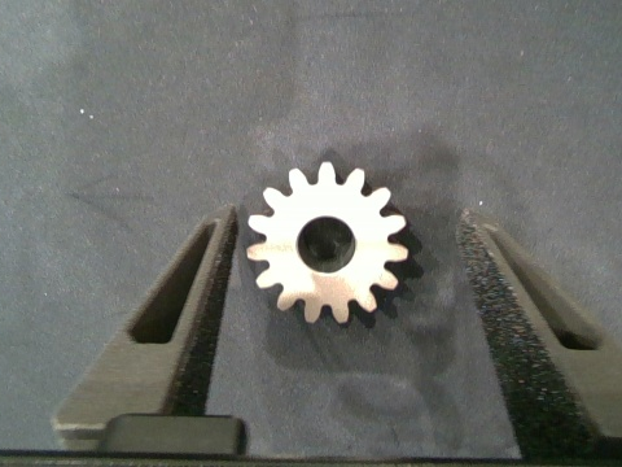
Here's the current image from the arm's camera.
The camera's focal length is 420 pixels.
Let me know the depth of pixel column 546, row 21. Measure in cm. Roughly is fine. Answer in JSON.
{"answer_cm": 13}
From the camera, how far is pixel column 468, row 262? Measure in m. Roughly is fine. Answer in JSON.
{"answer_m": 0.11}
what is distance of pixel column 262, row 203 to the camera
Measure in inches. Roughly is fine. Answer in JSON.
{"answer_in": 5}
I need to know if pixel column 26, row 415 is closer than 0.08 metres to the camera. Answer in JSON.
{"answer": false}
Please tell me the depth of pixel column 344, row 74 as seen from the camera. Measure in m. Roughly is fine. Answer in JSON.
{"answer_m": 0.13}
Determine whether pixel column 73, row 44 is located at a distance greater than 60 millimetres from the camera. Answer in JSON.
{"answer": true}
